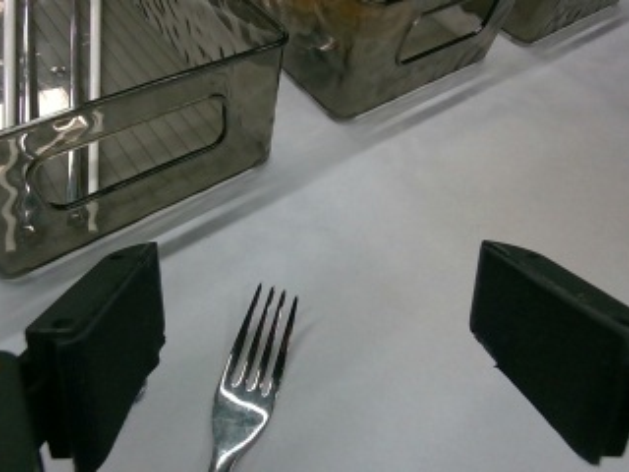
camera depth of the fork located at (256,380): 17.5 centimetres
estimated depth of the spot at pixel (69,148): 15.0 centimetres
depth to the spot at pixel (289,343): 18.7 centimetres
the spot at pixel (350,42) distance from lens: 22.6 centimetres
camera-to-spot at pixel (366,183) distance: 24.5 centimetres
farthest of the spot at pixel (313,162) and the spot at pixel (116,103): the spot at pixel (313,162)
